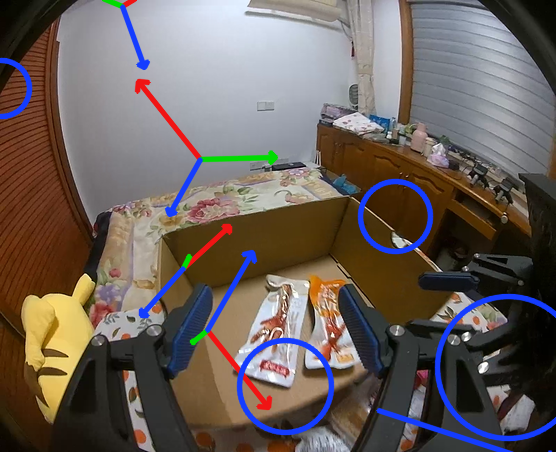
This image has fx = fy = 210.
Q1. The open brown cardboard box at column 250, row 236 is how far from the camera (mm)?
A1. 316 mm

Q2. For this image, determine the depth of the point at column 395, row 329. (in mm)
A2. 72 mm

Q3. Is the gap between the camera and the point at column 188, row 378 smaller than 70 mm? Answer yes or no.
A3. no

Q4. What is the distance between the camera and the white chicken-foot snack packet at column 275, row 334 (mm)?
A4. 261 mm

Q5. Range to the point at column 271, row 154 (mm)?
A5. 2107 mm

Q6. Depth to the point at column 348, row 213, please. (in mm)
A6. 357 mm

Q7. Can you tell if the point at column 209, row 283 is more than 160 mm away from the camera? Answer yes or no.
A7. yes

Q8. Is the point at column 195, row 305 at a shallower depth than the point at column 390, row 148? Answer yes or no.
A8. yes

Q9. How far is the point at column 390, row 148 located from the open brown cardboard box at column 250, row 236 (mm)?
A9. 1538 mm

